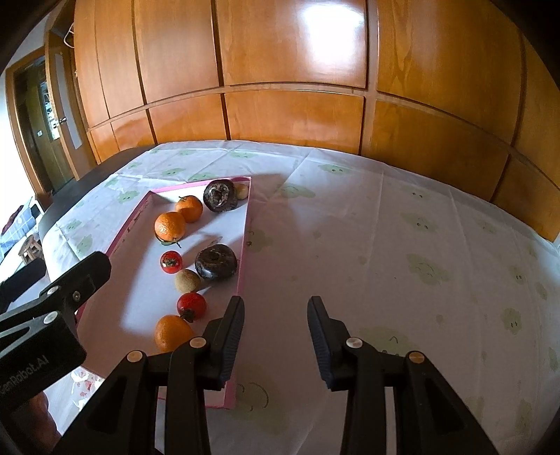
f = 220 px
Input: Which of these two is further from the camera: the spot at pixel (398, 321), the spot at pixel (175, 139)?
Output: spot at pixel (175, 139)
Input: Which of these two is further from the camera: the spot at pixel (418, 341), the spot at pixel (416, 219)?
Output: spot at pixel (416, 219)
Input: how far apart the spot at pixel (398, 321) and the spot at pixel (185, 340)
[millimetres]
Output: 196
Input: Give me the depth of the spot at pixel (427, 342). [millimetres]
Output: 158
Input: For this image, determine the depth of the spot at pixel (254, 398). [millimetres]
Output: 137
